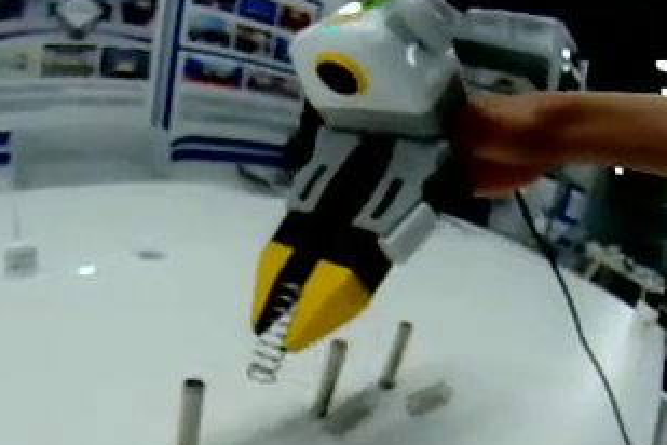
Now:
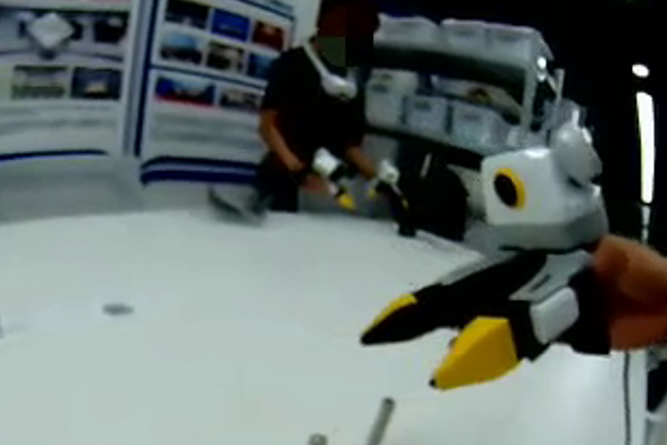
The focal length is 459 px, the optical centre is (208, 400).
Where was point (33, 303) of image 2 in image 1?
[66, 249]
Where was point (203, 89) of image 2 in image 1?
[231, 71]
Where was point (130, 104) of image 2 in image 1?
[159, 84]
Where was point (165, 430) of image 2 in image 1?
[192, 349]
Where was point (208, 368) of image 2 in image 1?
[234, 303]
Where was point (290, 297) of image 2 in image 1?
hidden
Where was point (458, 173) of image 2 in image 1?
hidden
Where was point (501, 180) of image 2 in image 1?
moved
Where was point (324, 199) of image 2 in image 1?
hidden
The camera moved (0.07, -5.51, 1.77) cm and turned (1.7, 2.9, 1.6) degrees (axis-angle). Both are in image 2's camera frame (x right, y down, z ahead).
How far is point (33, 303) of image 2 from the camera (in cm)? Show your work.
In image 1: (66, 249)
Lens distortion: too large to triangulate
Depth ~ 54.2 cm
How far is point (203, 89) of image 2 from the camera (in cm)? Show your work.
In image 1: (231, 71)
Lens distortion: too large to triangulate
Depth ~ 206.4 cm
